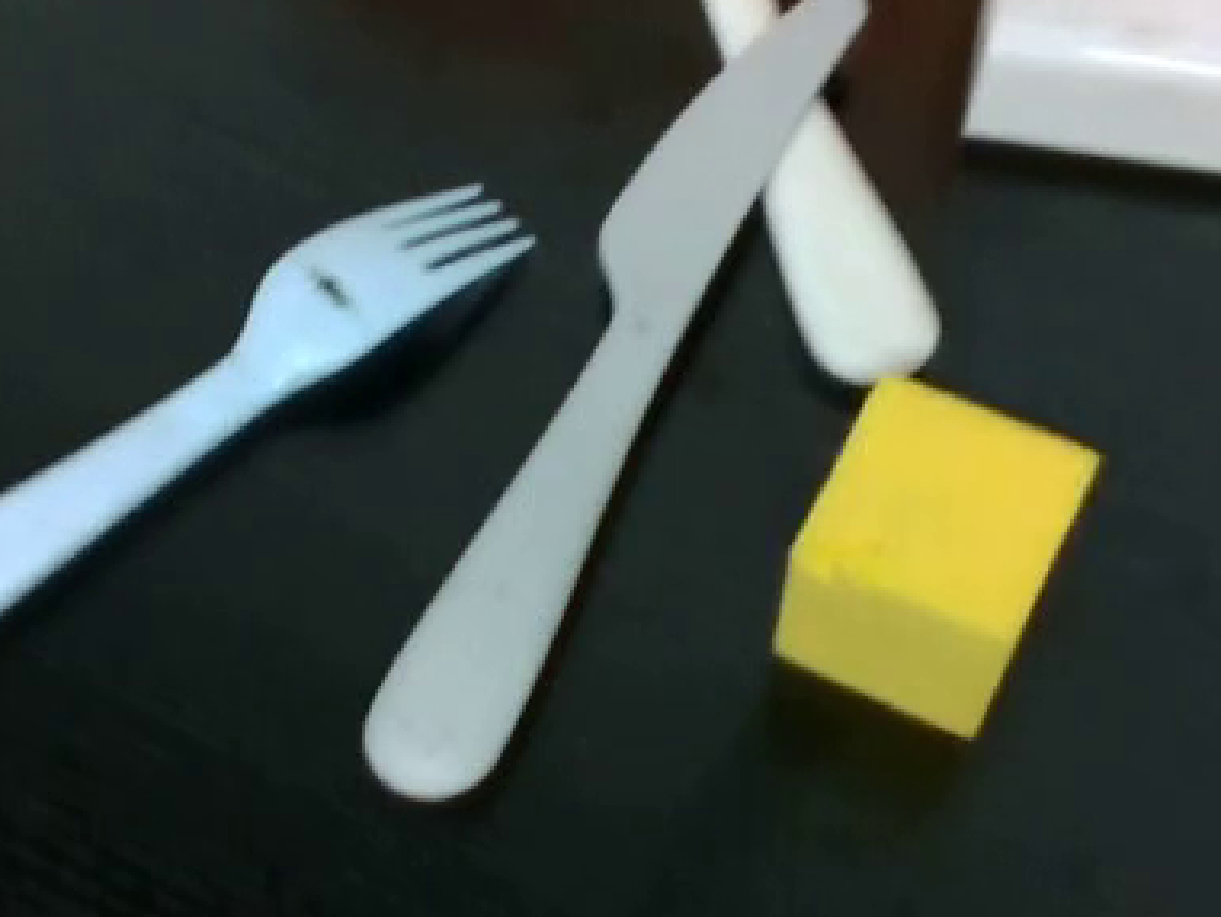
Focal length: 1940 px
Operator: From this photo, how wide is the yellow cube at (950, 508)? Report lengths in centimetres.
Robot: 3.3 cm
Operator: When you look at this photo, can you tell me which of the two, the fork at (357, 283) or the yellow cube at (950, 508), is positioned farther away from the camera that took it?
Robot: The fork
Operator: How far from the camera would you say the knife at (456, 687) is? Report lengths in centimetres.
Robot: 30.3 cm
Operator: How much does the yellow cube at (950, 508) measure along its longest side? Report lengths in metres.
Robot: 0.047 m
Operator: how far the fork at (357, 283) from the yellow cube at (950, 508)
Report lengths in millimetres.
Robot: 110 mm
